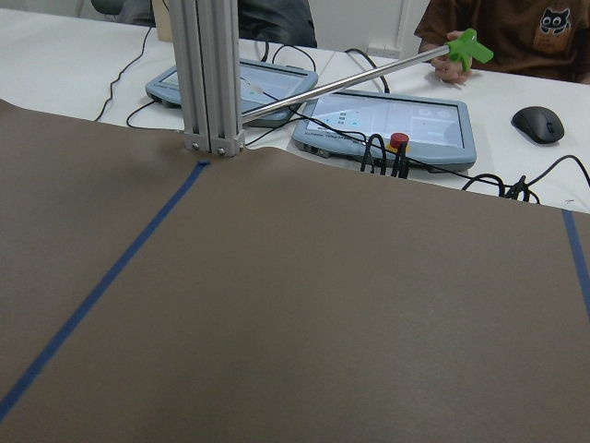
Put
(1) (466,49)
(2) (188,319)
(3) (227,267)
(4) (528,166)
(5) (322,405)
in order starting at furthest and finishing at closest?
1. (1) (466,49)
2. (4) (528,166)
3. (3) (227,267)
4. (2) (188,319)
5. (5) (322,405)

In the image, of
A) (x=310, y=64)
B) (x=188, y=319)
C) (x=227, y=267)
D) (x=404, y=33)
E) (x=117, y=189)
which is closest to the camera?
(x=188, y=319)

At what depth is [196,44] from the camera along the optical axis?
0.430 meters

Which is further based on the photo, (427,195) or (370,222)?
(427,195)

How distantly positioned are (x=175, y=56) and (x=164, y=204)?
155mm

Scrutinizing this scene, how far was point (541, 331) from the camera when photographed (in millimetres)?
338

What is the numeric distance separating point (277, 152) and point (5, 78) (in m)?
0.754

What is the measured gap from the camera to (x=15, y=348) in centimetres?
30.9

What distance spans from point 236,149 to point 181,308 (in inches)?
8.80

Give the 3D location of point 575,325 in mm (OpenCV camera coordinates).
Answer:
(226, 85, 344)

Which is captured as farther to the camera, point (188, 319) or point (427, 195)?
point (427, 195)

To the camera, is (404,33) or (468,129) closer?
(468,129)

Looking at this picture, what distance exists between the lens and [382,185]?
0.480m

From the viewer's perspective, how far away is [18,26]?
46.48 inches

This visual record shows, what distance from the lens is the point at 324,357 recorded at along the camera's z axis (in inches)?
12.35

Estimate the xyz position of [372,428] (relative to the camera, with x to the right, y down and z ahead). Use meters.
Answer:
(0.050, 0.135, 0.276)

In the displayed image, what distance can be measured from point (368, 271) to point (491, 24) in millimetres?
1068

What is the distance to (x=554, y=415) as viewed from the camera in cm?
28.6

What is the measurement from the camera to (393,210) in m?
0.447

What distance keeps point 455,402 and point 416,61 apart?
75.4cm

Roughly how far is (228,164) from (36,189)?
20.4 centimetres

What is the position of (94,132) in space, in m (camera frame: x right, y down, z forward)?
(-0.257, -0.112, 0.544)

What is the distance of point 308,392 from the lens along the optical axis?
29.3 cm
